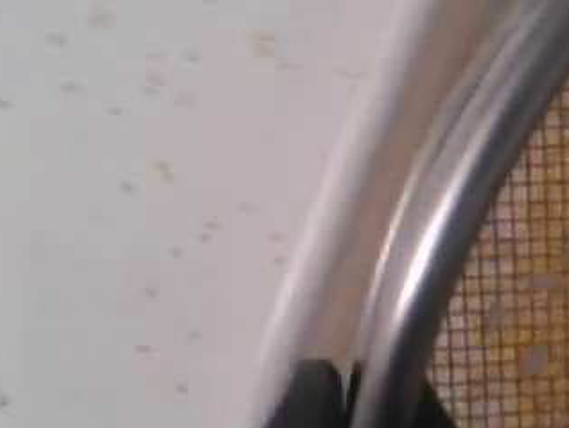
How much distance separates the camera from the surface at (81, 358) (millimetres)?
171 mm
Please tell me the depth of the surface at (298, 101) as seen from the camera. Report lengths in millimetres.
170 mm
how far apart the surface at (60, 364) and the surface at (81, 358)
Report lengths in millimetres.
4 mm
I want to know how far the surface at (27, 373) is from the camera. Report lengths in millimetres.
170 mm
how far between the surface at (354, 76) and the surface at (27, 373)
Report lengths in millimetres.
83 mm
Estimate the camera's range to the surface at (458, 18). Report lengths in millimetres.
170 mm
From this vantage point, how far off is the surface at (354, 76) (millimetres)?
169 mm
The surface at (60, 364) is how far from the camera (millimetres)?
171 mm
